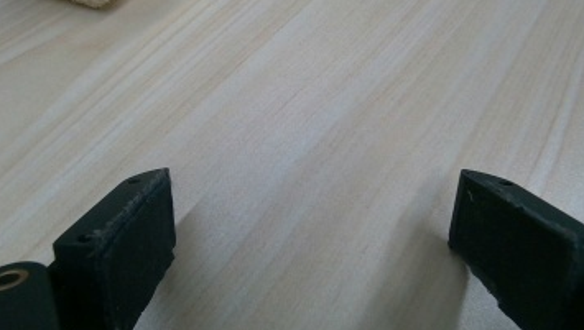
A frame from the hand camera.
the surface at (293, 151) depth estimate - 4.6 in
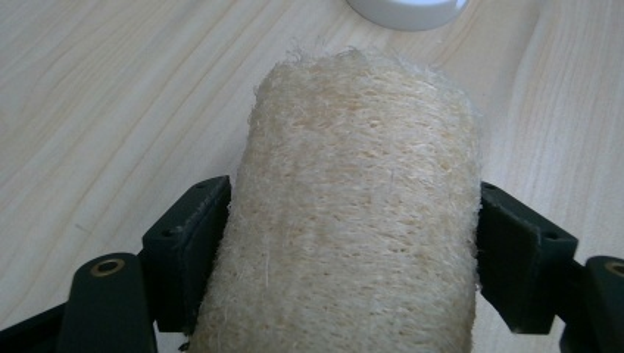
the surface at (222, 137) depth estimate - 5.4 in
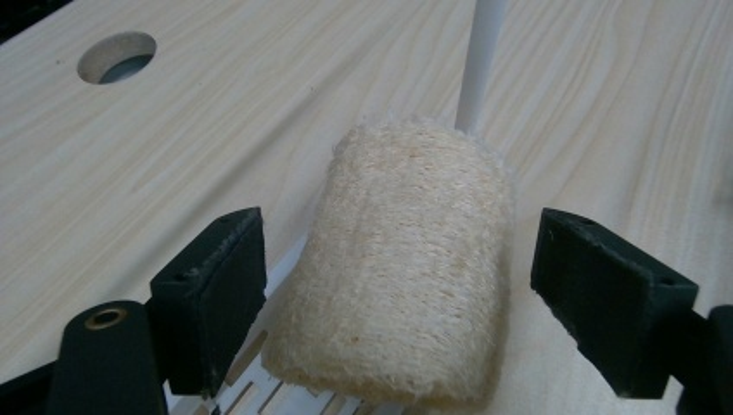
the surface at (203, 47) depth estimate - 9.3 in
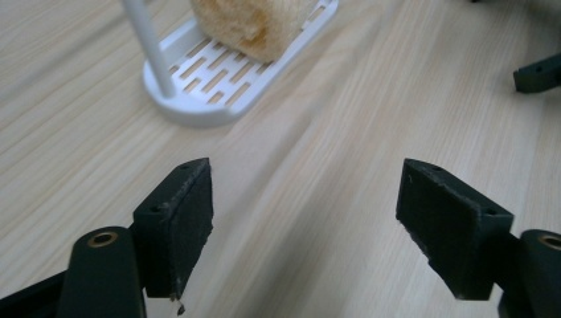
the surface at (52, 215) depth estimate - 5.5 in
